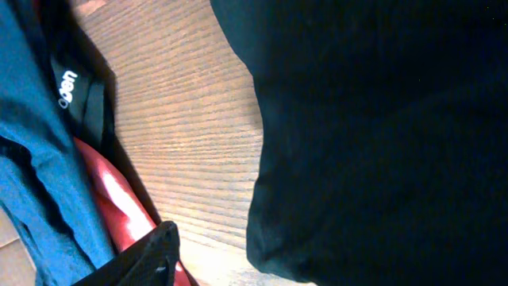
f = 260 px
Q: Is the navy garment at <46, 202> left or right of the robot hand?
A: left
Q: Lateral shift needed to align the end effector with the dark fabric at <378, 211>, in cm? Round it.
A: right: 5
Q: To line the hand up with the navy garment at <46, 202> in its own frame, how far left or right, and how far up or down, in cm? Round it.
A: left: 16 and down: 5
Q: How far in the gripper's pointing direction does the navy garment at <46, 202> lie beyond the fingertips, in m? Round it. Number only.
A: 0.08
